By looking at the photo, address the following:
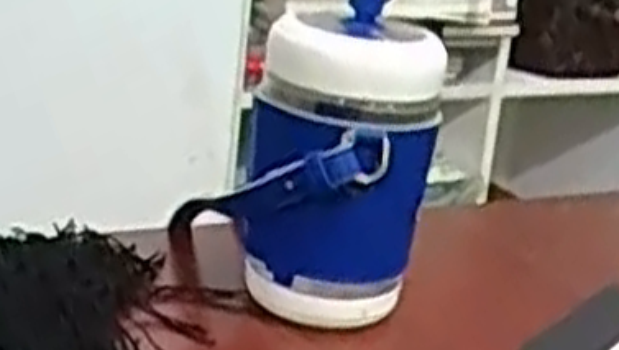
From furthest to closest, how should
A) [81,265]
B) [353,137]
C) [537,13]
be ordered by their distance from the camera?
[537,13]
[81,265]
[353,137]

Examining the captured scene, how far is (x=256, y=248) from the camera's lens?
629 mm

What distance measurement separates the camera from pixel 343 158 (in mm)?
561

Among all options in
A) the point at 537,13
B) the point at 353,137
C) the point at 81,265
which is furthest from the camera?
the point at 537,13

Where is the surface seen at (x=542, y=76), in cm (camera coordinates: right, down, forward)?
(38.3, -16.2, 202.4)

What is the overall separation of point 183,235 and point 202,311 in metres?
0.105

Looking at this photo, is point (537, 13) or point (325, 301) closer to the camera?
point (325, 301)

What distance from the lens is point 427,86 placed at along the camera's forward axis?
59.6 cm

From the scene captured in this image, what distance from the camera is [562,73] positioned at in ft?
6.702

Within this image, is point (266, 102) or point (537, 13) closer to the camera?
point (266, 102)

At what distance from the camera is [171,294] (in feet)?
2.061

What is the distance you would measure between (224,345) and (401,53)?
0.541 ft

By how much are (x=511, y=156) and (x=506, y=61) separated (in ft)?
1.169

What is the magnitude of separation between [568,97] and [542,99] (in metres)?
0.072

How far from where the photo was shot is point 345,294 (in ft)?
1.999

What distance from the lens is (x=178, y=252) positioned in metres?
0.733

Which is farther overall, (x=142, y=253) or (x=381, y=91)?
(x=142, y=253)

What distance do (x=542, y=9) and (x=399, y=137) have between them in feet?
4.572

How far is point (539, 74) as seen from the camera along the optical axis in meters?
2.014

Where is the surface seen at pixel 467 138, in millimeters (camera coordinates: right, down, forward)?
(242, -55, 1893)

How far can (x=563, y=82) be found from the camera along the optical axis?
2.070 m

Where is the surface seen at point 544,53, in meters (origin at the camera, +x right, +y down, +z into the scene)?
(0.378, -0.196, 1.984)

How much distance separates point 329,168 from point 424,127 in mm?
69
